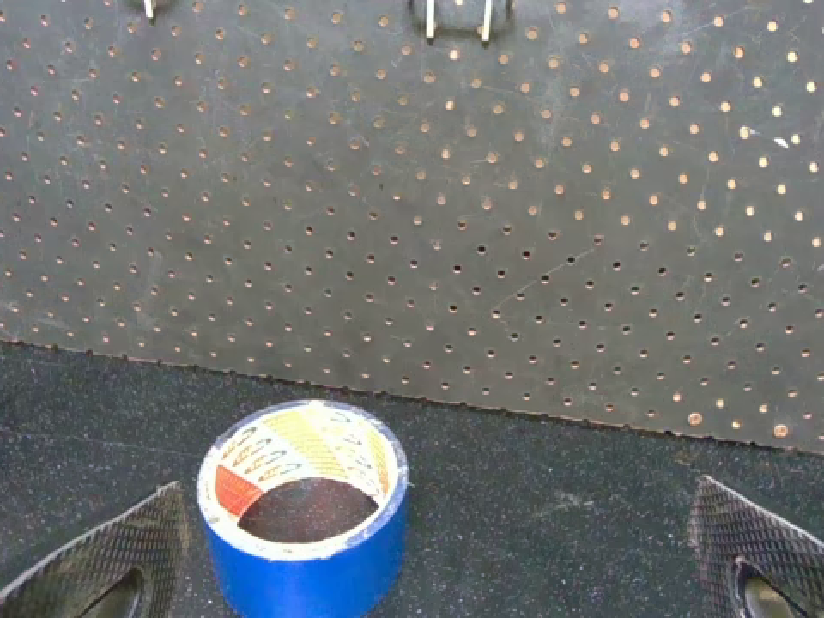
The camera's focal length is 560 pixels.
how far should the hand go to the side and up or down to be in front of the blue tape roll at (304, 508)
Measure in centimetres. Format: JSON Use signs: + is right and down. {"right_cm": -7.3, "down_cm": 15.2}
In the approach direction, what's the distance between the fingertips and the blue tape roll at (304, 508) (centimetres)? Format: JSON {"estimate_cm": 13.3}
